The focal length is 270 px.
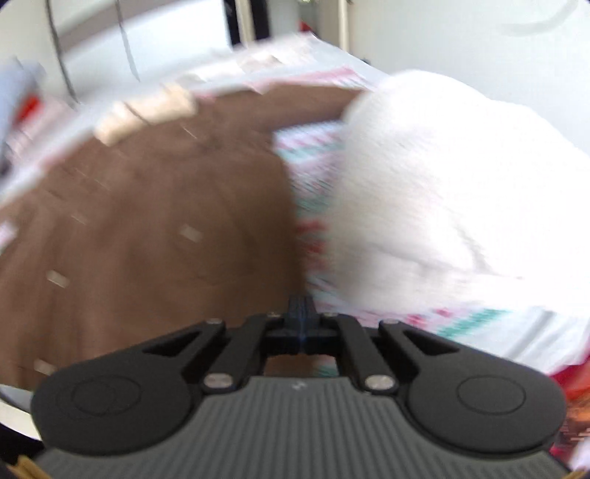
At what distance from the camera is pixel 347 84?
613 mm

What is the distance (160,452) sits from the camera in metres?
0.034

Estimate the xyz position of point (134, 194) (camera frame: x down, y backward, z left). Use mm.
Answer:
(-65, -333, 232)

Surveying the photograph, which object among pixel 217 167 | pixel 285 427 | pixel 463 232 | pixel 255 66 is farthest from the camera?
pixel 255 66

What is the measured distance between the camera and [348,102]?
16.31 inches

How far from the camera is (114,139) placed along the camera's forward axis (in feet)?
1.668

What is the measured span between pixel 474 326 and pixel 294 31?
4.267 m

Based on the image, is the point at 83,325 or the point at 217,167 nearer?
the point at 83,325

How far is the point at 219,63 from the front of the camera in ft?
3.327

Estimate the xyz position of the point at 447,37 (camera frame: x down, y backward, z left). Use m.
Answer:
(-0.996, -0.921, -0.724)

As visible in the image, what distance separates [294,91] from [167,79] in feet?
3.102

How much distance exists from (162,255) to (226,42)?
2.283 metres

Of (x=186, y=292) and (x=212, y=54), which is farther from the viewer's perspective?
(x=212, y=54)

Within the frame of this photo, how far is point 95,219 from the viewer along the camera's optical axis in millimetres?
304

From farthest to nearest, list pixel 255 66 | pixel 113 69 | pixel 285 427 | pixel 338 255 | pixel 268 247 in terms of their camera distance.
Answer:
pixel 113 69
pixel 255 66
pixel 268 247
pixel 338 255
pixel 285 427

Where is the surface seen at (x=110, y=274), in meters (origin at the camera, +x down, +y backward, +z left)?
(0.036, -0.240, 0.201)

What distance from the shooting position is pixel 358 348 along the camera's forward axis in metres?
0.075

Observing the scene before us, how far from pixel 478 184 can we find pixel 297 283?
15.3 centimetres

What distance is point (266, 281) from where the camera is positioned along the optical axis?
22.4 centimetres

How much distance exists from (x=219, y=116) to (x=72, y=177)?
0.351 metres

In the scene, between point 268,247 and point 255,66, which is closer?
point 268,247

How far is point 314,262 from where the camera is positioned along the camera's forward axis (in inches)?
9.61

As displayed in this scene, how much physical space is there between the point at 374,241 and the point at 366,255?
0.047 feet
